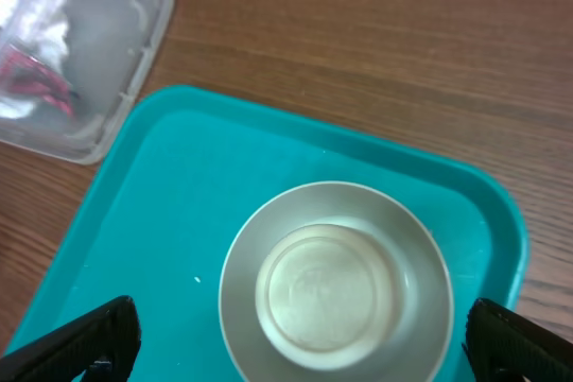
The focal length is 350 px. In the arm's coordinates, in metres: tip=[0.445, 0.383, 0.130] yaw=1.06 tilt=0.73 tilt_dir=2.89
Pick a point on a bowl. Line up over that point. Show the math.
Bowl: pixel (336, 292)
Where the gripper would land: (347, 299)
Gap right in the picture ≈ -0.006 m
Gap up in the picture ≈ 0.003 m
Picture right, in the arm's axes = (cos(yaw), sin(yaw)) = (cos(1.06), sin(1.06)) = (0.489, 0.872)
Picture up, in the arm's axes = (-sin(yaw), cos(yaw)) = (-0.872, 0.489)
Move = gap right · picture right + gap up · picture up = -0.006 · (0.489, 0.872) + 0.003 · (-0.872, 0.489) = (-0.006, -0.004) m
Goal = tip + move = (0.445, 0.383) + (-0.006, -0.004) = (0.439, 0.379) m
Distance to move = √((-0.006)² + (-0.004)²) = 0.007 m
Lined up to begin with (within 0.02 m)? 0.007 < 0.02, so yes
